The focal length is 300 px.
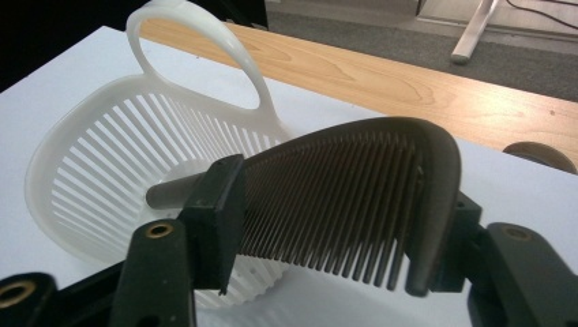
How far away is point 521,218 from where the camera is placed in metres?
0.19

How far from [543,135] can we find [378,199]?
264 millimetres

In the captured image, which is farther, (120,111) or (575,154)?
(575,154)

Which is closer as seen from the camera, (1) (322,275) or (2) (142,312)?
(2) (142,312)

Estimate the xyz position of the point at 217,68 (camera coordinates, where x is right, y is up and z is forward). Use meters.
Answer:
(-0.080, 0.106, 0.332)

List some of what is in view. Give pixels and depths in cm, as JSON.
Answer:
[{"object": "dark comb", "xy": [355, 198], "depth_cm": 6.9}, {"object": "white slatted basket", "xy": [83, 169], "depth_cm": 17.7}]

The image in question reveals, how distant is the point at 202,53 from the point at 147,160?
219 mm

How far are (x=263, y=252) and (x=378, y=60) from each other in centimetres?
30.6

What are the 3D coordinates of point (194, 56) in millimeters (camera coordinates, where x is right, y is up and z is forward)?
(-113, 127, 353)

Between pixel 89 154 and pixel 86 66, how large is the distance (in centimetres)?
26.8

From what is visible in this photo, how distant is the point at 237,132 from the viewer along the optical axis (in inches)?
6.45

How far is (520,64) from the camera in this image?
1151mm

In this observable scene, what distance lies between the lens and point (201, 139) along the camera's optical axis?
20.6 cm

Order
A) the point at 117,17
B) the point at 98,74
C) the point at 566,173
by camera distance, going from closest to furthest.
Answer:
1. the point at 566,173
2. the point at 98,74
3. the point at 117,17

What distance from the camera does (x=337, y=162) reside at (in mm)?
76

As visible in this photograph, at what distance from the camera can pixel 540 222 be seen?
0.18m

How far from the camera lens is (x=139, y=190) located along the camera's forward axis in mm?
217

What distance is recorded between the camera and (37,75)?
37.8 cm
